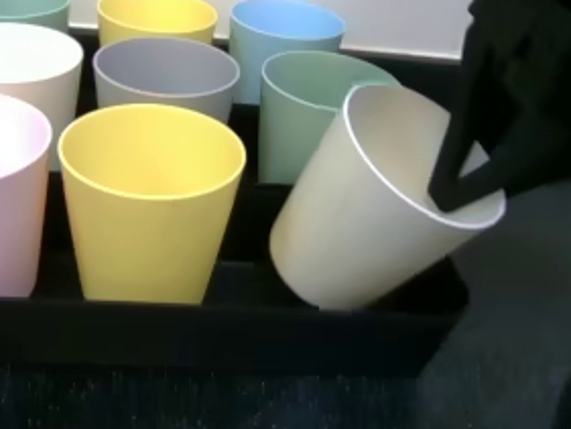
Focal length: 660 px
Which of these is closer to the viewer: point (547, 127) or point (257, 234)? Point (547, 127).
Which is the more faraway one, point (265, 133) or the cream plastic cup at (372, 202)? Point (265, 133).
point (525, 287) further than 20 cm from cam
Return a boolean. True
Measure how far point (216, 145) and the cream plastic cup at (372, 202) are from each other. Around 7.2 cm.
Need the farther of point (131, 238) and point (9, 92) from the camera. Point (9, 92).
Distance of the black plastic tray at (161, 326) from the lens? Around 26.5 cm.
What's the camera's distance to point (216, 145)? Around 27.9 cm.
